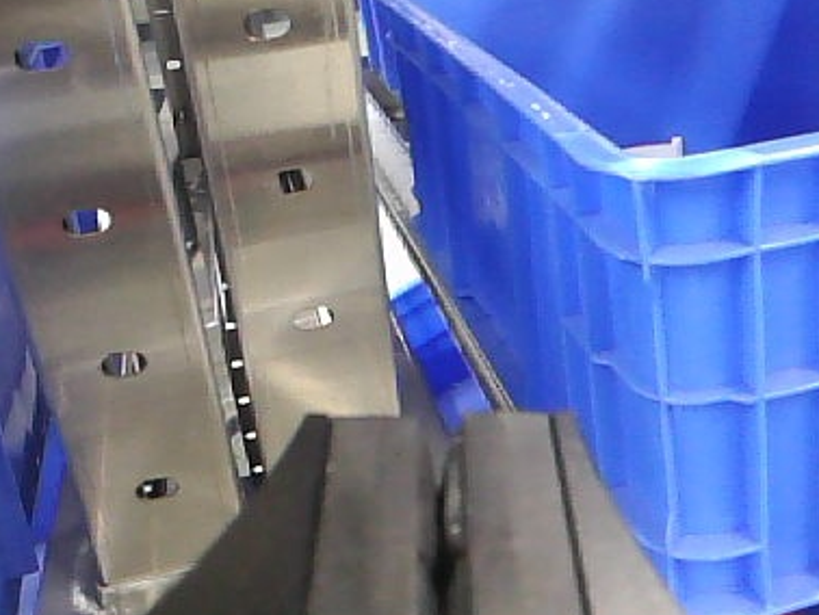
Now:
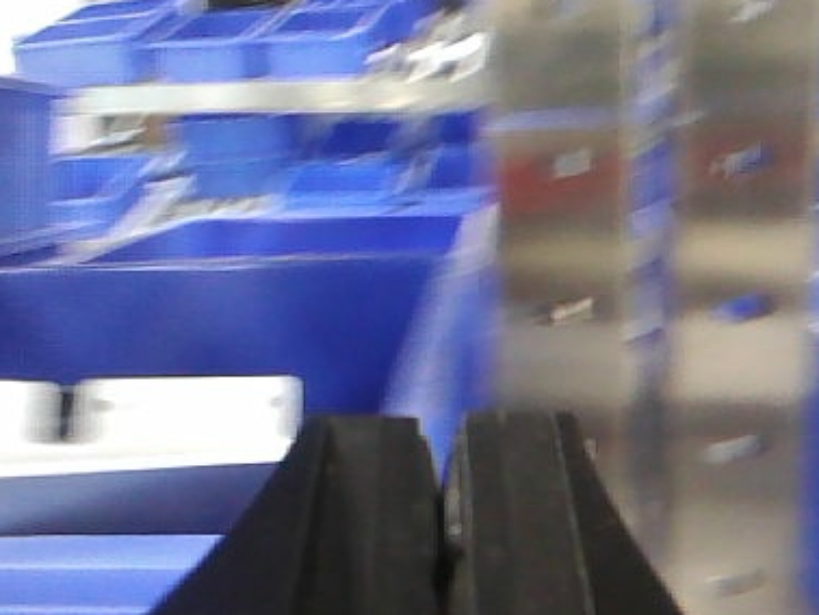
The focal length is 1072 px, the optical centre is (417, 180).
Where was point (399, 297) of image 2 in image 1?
out of view
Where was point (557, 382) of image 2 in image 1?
[62, 144]
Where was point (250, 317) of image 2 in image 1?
out of view
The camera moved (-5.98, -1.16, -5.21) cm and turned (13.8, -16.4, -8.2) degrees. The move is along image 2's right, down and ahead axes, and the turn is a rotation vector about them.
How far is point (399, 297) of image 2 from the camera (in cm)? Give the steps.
In image 1: out of view, so can't triangulate
Estimated depth ≈ 76.6 cm
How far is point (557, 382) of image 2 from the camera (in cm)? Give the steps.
In image 1: (62, 144)
Lens distortion: small
Corrected for the turn = (62, 144) rotated by (-13.8, 16.4, 8.2) degrees = (368, 374)
Parallax in x = 368 - 557 = -189 px
Pixels from centre = 368 - 417 = -49 px
Depth = (focal length × move right - pixels from centre × move ahead) / parallax = (1072 × (-5.98) - (-49) × (-5.21)) / (-189) = (-6410.56 - 255.29) / (-189) = -6665.85 / (-189) = 35.3 cm
